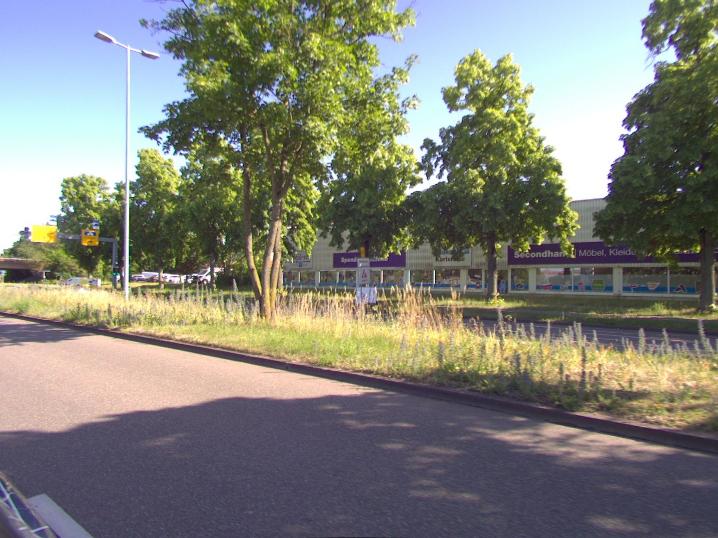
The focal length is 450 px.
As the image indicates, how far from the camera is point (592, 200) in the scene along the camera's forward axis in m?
31.5

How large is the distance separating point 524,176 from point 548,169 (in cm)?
134

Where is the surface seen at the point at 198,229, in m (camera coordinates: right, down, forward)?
(-15.51, -3.68, 43.12)

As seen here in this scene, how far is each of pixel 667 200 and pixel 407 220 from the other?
14690 millimetres

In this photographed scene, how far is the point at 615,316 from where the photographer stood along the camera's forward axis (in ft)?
70.1

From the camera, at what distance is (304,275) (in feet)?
172

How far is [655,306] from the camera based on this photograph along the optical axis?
25991mm

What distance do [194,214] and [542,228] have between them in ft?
96.7

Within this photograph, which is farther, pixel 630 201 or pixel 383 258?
pixel 383 258

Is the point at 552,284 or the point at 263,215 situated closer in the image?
the point at 552,284

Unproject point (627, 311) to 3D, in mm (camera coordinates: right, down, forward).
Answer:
(14108, 2152, 23547)

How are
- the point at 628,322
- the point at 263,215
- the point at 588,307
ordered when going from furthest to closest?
the point at 263,215 → the point at 588,307 → the point at 628,322

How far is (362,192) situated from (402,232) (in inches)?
159

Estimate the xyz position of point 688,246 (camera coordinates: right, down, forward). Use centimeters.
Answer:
(1809, -121, 2463)

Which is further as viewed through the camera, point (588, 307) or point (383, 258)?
point (383, 258)

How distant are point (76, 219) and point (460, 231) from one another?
56.7 m

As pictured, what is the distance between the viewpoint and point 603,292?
3101cm

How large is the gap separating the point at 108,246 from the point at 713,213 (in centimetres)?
5816

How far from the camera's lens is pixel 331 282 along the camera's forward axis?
4999 centimetres

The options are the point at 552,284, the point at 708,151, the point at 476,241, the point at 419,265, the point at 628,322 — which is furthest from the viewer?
the point at 419,265

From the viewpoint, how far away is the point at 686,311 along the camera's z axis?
21157 millimetres

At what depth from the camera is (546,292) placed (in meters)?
33.5

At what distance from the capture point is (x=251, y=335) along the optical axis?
914cm
